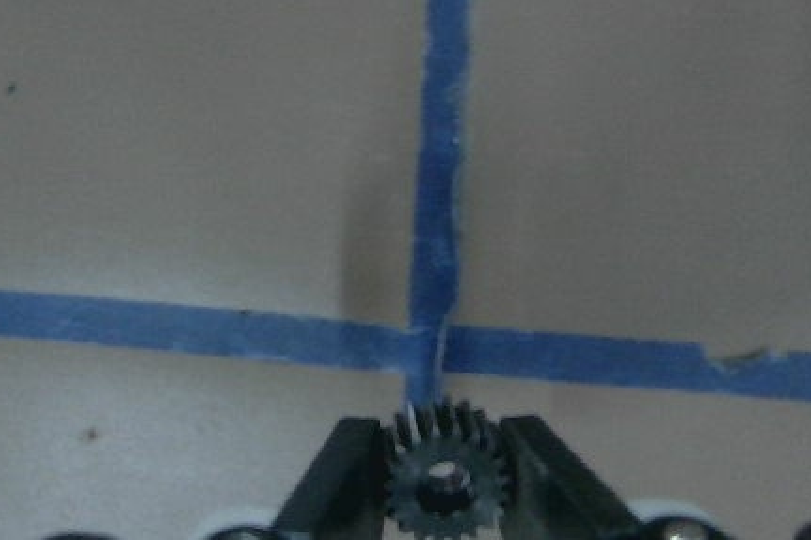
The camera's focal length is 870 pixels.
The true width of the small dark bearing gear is 0.7 inches.
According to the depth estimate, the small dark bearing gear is 5.6 inches from the camera.
